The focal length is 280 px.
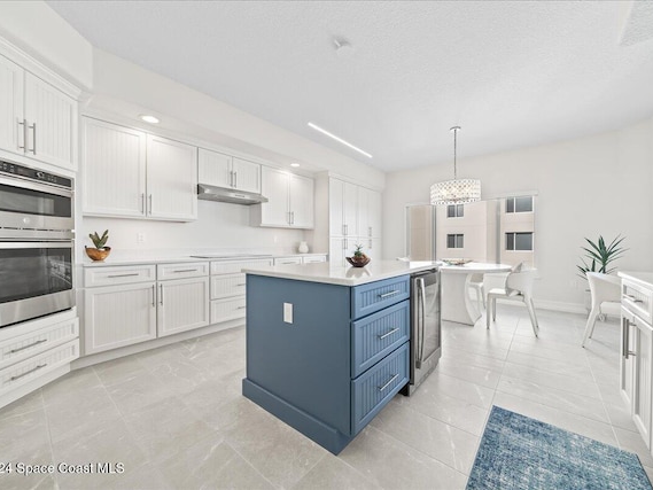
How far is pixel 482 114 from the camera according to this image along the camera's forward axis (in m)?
3.31

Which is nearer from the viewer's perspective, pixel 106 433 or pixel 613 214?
pixel 106 433

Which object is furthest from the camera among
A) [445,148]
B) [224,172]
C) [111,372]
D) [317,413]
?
[445,148]

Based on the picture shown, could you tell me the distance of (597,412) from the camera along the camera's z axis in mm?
1699

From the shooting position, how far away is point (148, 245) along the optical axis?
3.26 meters

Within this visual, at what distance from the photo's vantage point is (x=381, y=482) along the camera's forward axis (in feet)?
4.12

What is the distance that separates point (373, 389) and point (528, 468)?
794mm

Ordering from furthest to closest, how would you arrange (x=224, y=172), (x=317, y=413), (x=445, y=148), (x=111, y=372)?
(x=445, y=148) > (x=224, y=172) > (x=111, y=372) > (x=317, y=413)

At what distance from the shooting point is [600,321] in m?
3.56

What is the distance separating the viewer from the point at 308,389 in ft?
5.26

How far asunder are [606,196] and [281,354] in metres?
5.08

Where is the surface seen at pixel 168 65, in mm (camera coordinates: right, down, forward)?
(-1437, -1634, 2595)

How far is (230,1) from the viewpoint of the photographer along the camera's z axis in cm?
189

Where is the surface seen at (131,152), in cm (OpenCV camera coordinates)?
(-198, -95, 292)

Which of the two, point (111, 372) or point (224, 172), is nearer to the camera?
point (111, 372)

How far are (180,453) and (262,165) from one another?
3508 mm

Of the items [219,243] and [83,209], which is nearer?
[83,209]

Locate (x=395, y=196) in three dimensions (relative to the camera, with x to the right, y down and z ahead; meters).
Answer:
(1.57, -1.09, 6.23)

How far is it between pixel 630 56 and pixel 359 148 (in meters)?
3.16

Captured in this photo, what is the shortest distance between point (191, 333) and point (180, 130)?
7.41 ft

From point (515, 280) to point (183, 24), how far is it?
4007 millimetres

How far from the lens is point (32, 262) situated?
6.57 ft

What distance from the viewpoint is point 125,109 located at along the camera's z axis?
2654mm
